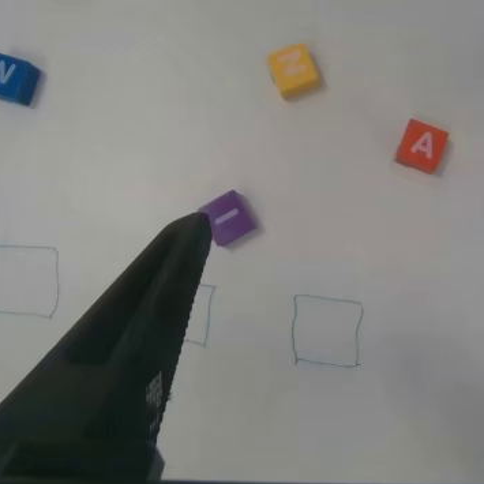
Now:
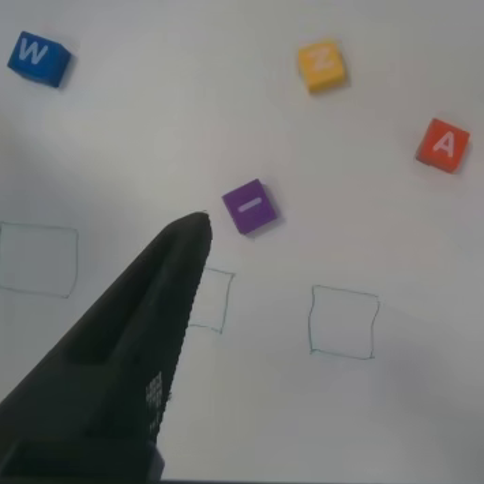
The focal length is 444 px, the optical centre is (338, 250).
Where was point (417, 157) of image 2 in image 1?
[396, 159]
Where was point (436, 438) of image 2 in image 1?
[426, 442]
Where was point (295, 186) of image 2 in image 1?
[272, 194]
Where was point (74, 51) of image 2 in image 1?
[43, 67]
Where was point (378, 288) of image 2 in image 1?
[361, 294]
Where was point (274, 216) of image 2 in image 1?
[253, 226]
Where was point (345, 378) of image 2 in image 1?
[331, 386]
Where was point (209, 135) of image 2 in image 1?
[183, 147]
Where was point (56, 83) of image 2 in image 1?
[27, 102]
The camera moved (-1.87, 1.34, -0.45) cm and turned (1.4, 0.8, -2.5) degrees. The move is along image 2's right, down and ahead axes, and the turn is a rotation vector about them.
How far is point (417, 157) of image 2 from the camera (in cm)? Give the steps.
Match in image 1: (396, 159)
Lens distortion: small
With the camera's turn undone = (396, 159) rotated by (-1.4, -0.8, 2.5) degrees = (393, 173)
Parallax in x = 393 - 417 = -24 px
Pixels from centre = 393 - 338 = 55 px
Depth = (focal length * move right - pixels from centre * move ahead) / parallax = (444 * (-1.87) - 55 * (-0.45)) / (-24) = (-830.28 - (-24.75)) / (-24) = -805.53 / (-24) = 33.6 cm
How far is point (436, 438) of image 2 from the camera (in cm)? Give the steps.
Match in image 1: (426, 442)
Lens distortion: small
With the camera's turn undone = (426, 442) rotated by (-1.4, -0.8, 2.5) degrees = (412, 458)
Parallax in x = 412 - 436 = -24 px
Pixels from centre = 412 - 338 = 74 px
Depth = (focal length * move right - pixels from centre * move ahead) / parallax = (444 * (-1.87) - 74 * (-0.45)) / (-24) = (-830.28 - (-33.3)) / (-24) = -796.98 / (-24) = 33.2 cm
